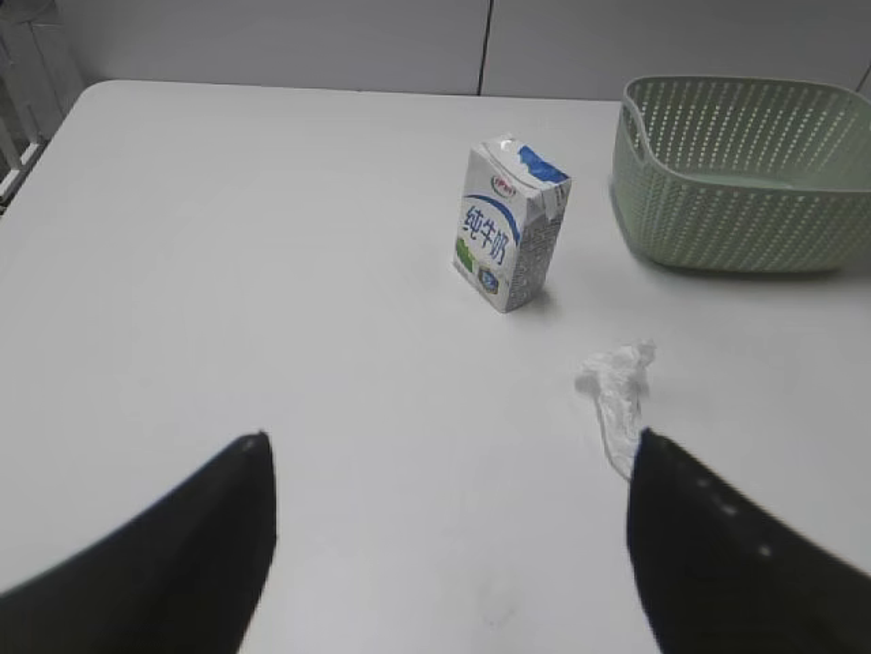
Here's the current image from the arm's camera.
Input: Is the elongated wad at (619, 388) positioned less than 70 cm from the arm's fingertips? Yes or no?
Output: yes
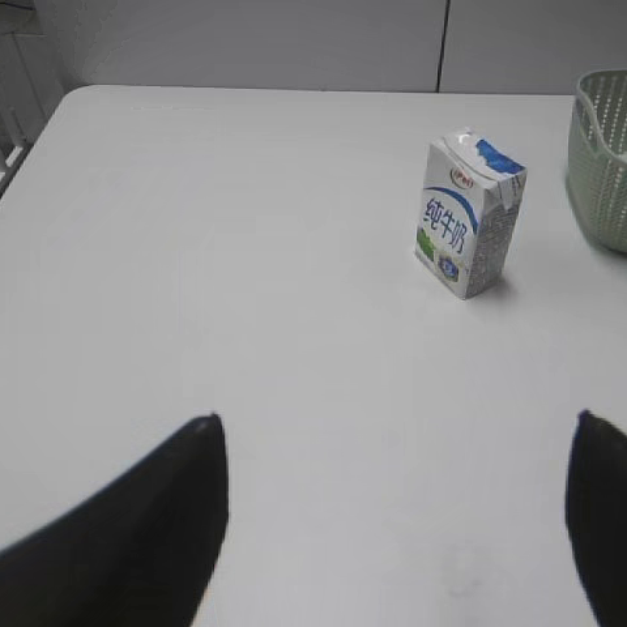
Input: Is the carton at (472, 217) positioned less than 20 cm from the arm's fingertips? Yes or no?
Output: no
